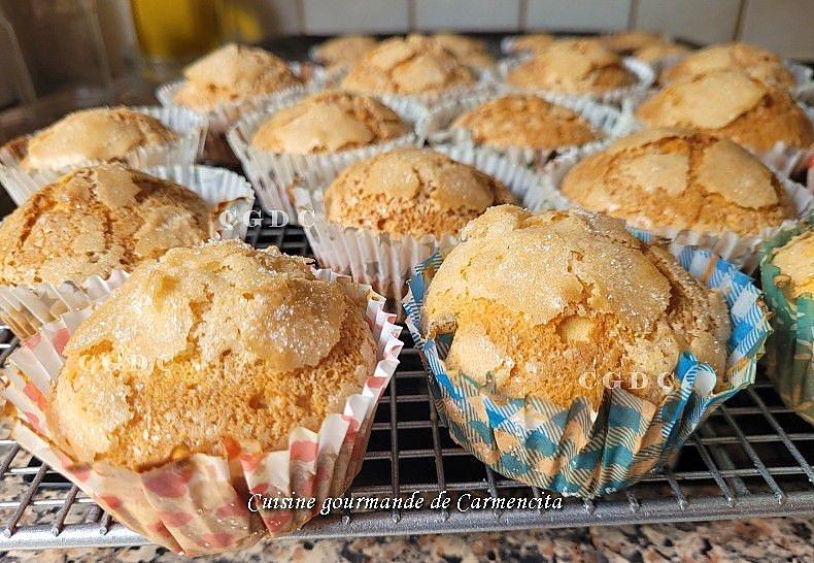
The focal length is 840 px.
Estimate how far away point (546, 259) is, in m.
0.179
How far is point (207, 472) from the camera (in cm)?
14.9
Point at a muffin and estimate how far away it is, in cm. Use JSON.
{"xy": [210, 359], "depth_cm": 16.3}
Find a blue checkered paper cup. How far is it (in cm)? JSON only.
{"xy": [586, 430], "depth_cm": 16.2}
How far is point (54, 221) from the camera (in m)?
0.213
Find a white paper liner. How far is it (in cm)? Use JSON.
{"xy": [403, 251], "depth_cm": 22.5}
